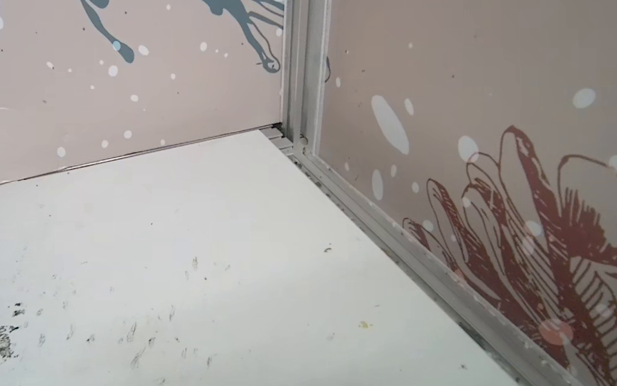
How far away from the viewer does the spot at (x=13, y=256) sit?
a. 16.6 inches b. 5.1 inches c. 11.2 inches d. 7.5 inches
c

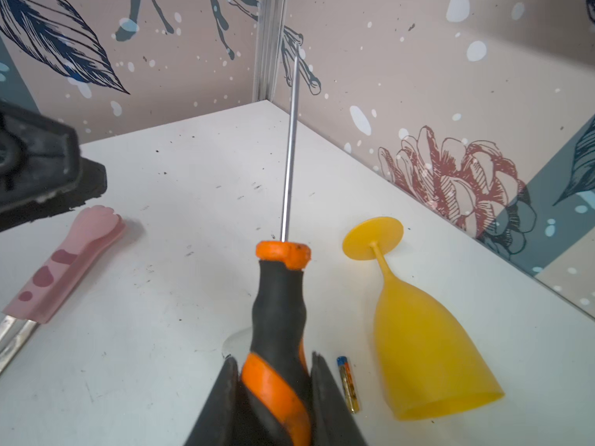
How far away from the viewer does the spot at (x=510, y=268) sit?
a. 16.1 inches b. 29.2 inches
a

